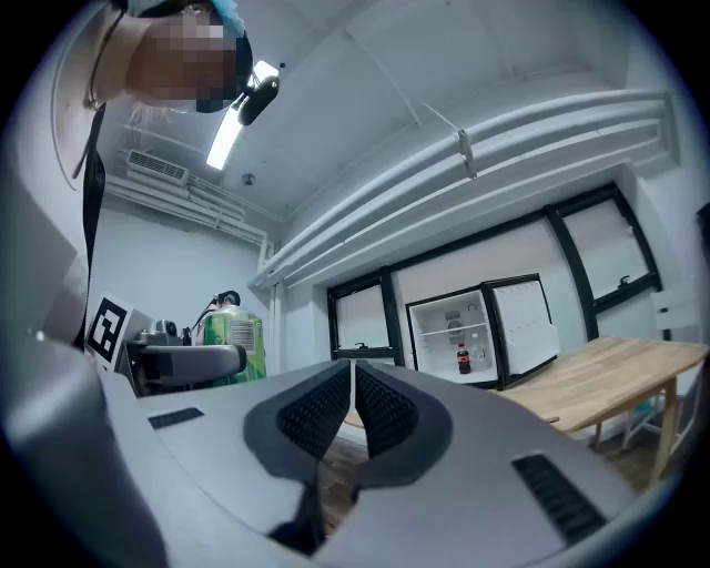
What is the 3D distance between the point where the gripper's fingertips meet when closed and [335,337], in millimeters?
2150

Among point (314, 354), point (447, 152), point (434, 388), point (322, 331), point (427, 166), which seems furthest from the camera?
point (322, 331)

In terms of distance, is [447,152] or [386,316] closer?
[447,152]

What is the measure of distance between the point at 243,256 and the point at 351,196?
222.9 centimetres

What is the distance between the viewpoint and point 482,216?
106.2 centimetres

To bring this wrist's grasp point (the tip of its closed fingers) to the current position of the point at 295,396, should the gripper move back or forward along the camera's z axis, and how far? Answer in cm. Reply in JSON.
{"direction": "back", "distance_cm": 4.5}

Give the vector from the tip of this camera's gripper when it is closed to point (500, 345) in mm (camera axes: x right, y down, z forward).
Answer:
(607, 218, 434)

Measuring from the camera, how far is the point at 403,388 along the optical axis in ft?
0.226

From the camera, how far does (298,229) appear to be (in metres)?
2.578

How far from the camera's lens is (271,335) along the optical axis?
88.81 inches

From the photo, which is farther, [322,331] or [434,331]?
[322,331]

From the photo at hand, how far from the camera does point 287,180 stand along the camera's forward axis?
2.199 m

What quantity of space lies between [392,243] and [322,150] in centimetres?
157.9

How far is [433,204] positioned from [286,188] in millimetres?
2185

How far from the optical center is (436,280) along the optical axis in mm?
1503

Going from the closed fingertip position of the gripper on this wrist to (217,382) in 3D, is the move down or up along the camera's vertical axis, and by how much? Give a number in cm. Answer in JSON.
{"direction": "down", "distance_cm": 3.3}

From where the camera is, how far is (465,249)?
4.500 ft

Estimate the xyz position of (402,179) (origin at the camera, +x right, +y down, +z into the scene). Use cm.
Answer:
(30.3, -66.6, 98.5)

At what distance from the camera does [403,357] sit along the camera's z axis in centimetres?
146.0

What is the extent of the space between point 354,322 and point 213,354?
1971mm

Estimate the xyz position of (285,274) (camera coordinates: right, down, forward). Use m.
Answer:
(-0.971, -0.078, 2.203)

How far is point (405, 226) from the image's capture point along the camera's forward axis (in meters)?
1.477

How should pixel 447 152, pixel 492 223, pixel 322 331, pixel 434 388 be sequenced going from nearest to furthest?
pixel 434 388, pixel 447 152, pixel 492 223, pixel 322 331

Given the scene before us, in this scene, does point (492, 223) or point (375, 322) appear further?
point (375, 322)

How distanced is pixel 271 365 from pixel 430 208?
8.951 ft

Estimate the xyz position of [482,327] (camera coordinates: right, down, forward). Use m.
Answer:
(0.665, 0.252, 0.746)

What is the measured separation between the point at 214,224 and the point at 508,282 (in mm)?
3235
